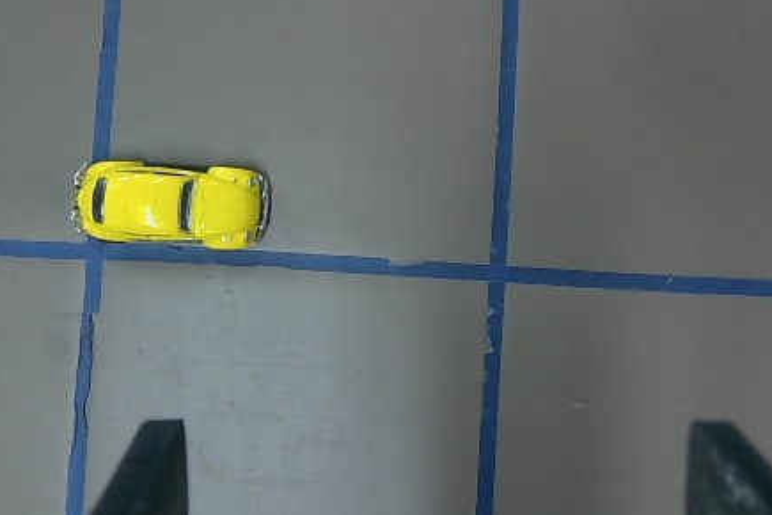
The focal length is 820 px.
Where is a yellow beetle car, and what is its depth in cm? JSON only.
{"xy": [126, 199], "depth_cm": 45.9}
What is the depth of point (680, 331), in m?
0.48
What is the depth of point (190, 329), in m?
0.49
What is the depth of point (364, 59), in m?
0.50
